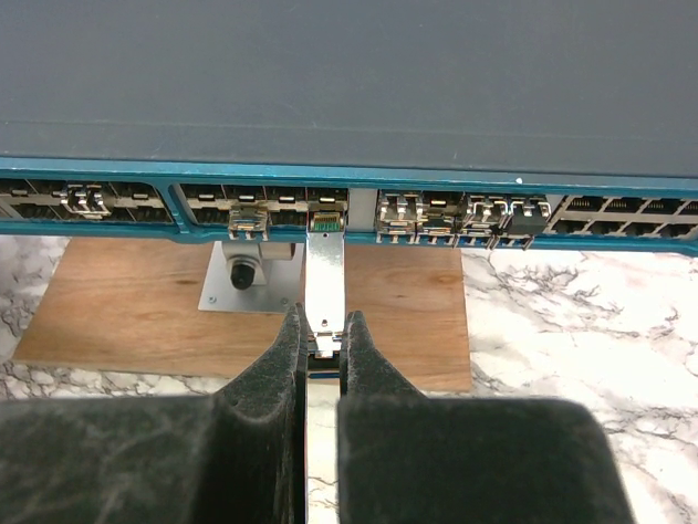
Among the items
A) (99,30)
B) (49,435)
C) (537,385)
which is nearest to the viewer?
(49,435)

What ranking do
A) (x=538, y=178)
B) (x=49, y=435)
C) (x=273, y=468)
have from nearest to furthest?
1. (x=49, y=435)
2. (x=273, y=468)
3. (x=538, y=178)

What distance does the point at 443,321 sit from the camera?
42.9 cm

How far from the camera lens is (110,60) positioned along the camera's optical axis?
0.163m

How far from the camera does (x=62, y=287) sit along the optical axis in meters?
0.458

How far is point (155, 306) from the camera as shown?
44.5cm

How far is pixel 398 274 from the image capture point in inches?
18.07

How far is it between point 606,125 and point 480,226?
5.9 centimetres

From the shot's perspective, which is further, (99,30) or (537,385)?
(537,385)

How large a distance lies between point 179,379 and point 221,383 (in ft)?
0.137

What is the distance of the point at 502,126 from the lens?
0.502 feet

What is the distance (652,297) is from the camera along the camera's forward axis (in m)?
0.454

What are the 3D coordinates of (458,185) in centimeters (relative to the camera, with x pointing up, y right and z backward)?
(2.5, 3.6, -14.2)

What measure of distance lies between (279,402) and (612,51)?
193mm

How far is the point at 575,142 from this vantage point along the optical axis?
5.93 inches

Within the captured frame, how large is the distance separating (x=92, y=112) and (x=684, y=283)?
0.555m

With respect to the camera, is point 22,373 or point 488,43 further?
point 22,373

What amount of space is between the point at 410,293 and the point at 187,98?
32.9 centimetres

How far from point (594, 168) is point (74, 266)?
1.656 ft

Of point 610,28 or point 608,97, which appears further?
point 610,28

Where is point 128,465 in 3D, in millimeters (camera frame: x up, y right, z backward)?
(-15, -16, -31)

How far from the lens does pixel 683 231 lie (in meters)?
0.172

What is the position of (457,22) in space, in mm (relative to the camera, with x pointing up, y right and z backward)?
(102, 46, -182)
